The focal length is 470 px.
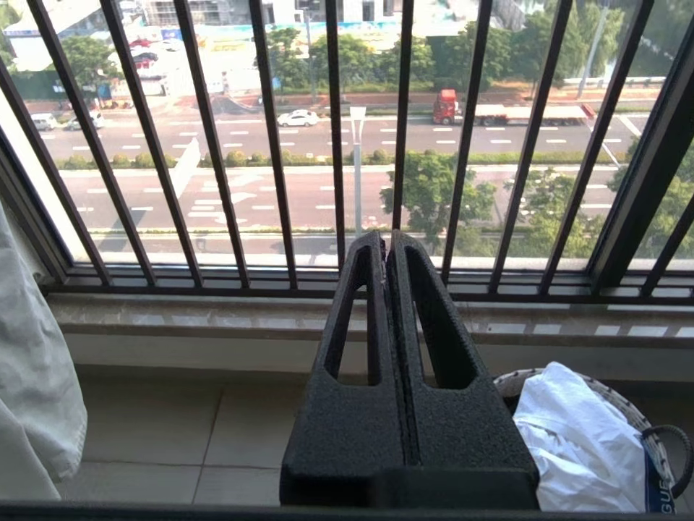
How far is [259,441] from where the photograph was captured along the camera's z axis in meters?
1.254

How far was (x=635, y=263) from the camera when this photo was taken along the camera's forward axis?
1186 mm

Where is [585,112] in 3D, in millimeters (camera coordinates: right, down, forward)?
(452, -280, 897)

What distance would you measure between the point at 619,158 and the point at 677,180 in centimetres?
14.9

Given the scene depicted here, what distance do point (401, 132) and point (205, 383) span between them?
91.4 centimetres

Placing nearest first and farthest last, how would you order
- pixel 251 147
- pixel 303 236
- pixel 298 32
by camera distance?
pixel 298 32 → pixel 251 147 → pixel 303 236

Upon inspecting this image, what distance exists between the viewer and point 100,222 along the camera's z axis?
3.793ft

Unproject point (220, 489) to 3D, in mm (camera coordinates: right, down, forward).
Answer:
(-319, 574, 1170)

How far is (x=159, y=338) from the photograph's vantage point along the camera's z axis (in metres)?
1.245

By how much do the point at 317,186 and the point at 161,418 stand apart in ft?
2.608

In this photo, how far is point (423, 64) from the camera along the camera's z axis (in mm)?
847

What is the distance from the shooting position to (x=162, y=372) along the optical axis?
1359 millimetres

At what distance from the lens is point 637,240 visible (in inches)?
43.01

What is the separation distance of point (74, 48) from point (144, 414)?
937 millimetres

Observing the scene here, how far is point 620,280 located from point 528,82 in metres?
0.608

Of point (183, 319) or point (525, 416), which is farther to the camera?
point (183, 319)

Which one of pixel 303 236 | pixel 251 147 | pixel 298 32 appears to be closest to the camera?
pixel 298 32

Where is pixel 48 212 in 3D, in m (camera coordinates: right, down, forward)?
(-0.733, -0.118, 1.146)

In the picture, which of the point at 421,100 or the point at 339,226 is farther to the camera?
the point at 339,226

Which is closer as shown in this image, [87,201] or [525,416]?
[525,416]

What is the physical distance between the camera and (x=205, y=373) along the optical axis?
4.437 ft

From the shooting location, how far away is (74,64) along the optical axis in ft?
2.850

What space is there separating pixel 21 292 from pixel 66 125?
484 mm
